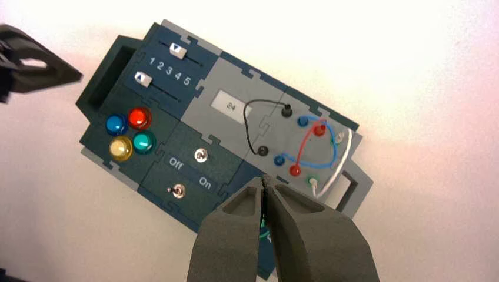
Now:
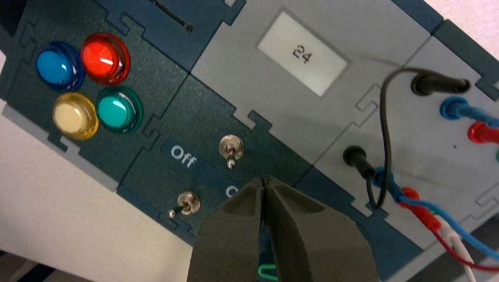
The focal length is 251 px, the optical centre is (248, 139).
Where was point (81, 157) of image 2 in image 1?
[120, 171]
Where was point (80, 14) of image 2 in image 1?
[130, 100]
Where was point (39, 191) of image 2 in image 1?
[75, 224]
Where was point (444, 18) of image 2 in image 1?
[288, 86]
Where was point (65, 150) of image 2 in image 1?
[111, 168]
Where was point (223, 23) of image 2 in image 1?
[194, 97]
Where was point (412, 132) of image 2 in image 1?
[288, 135]
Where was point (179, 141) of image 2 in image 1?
[174, 155]
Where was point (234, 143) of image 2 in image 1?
[202, 152]
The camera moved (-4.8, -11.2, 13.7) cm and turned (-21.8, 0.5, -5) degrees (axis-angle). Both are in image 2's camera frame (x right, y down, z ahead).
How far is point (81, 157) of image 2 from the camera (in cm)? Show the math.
Match in image 1: (120, 171)
Lens distortion: small
With the camera's turn undone = (120, 171) rotated by (21.8, -0.5, 5) degrees = (115, 62)
Parallax in y = 62 - 157 = -95 px
Pixels from centre = 62 - 139 = -77 px
Depth = (focal length * move down - pixels from centre * move ahead) / parallax = (251 * (-11.2) - (-77) * 13.7) / (-95) = (-2811.2 - (-1054.9)) / (-95) = -1756.3 / (-95) = 18.5 cm
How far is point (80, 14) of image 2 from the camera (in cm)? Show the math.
Match in image 1: (130, 100)
Lens distortion: small
With the camera's turn undone = (130, 100) rotated by (21.8, -0.5, 5) degrees = (117, -23)
Parallax in x = 117 - 80 = 37 px
Pixels from centre = 117 - 248 = -131 px
Depth = (focal length * move right - pixels from centre * move ahead) / parallax = (251 * (-4.8) - (-131) * 13.7) / 37 = (-1204.8 - (-1794.7)) / 37 = 589.9 / 37 = 15.9 cm
